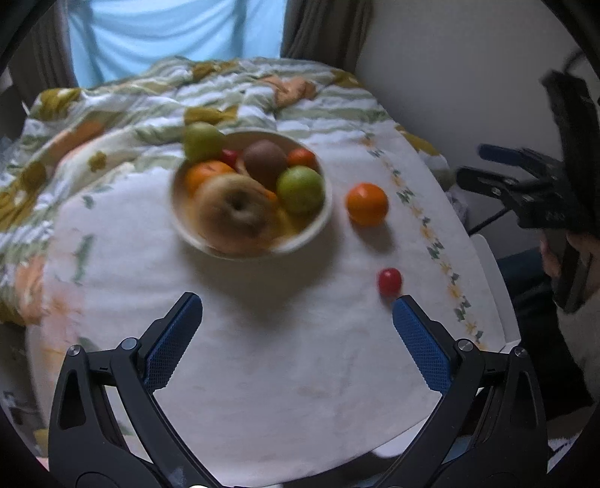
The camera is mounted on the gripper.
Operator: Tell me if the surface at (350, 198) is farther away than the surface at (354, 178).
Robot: No.
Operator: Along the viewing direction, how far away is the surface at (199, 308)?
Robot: About 103mm.
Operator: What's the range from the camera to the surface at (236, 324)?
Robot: About 209mm.
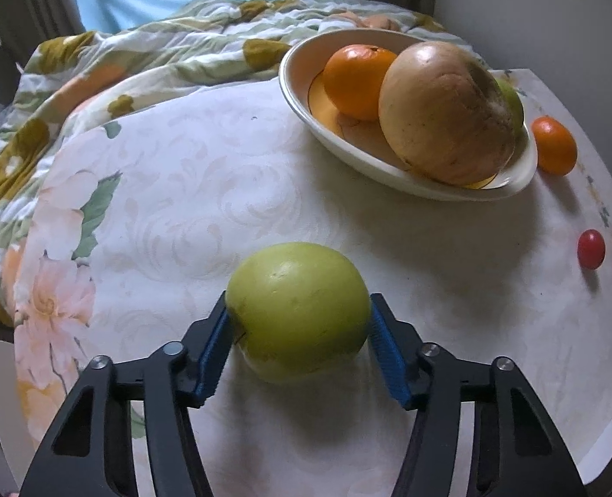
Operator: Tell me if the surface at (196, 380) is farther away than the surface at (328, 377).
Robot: No.
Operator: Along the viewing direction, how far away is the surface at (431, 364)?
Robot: About 69mm.
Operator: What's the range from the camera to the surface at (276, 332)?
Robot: About 82mm.
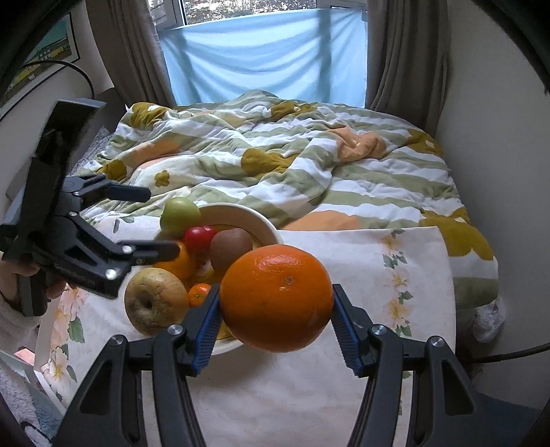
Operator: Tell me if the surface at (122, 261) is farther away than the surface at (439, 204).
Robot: No.
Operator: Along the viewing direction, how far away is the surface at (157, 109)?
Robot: About 791mm.
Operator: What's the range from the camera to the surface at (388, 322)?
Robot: About 205mm.
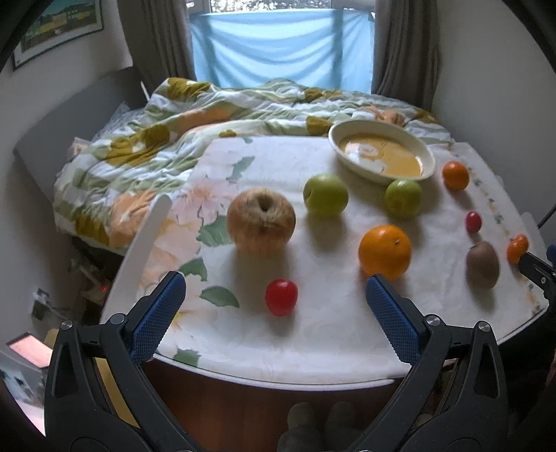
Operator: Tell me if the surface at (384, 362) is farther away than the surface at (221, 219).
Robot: No.
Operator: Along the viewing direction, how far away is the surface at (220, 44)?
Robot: About 1151mm.
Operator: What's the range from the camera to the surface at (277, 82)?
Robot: About 1164mm.
